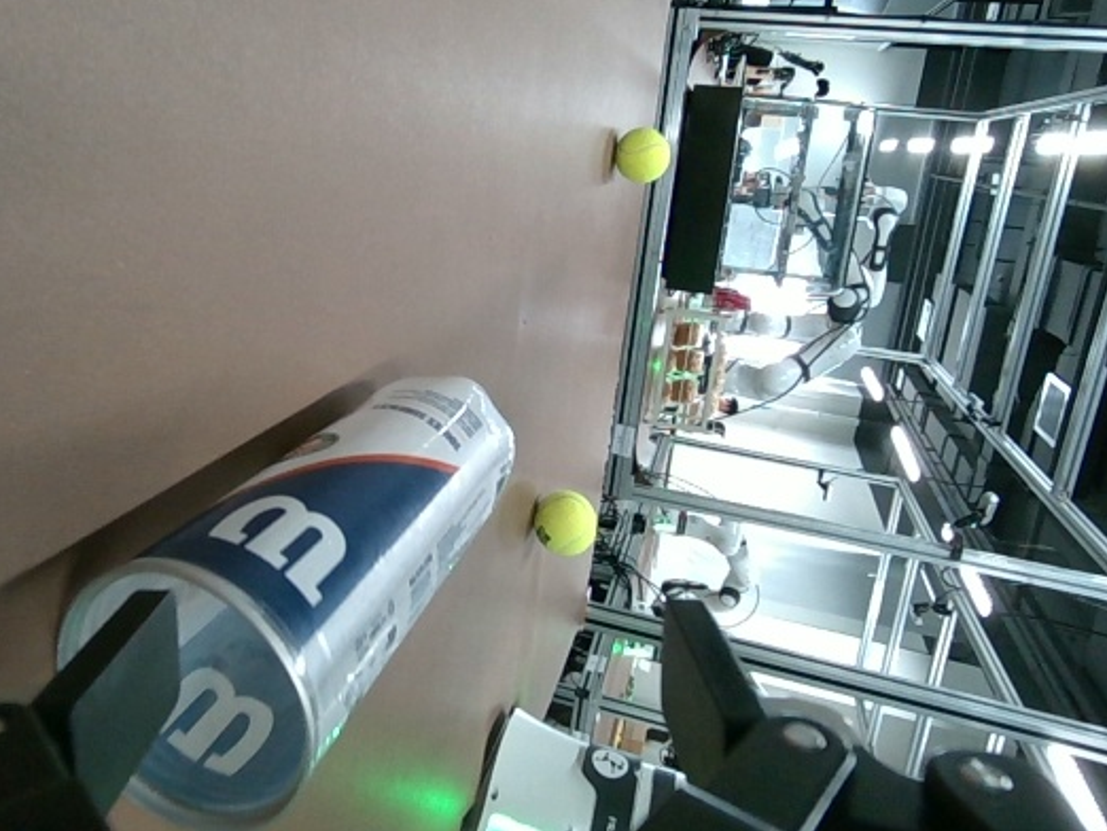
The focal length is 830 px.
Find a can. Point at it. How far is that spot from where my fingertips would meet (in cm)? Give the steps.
Where the fingertips would meet: at (421, 644), depth ~ 16.4 cm
Can: at (300, 584), depth ~ 22.1 cm
Ahead = object depth - fingertip depth = 22.1 - 16.4 = 5.7 cm
Right of the fingertips ~ -3.6 cm
Down from the fingertips ~ 0.5 cm
Distance = sqrt(ahead**2 + right**2 + down**2) = sqrt(5.7**2 + (-3.6)**2 + 0.5**2) = 6.8 cm
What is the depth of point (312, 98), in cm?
29.6
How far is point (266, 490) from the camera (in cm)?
25.3
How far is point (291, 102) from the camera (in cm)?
28.4
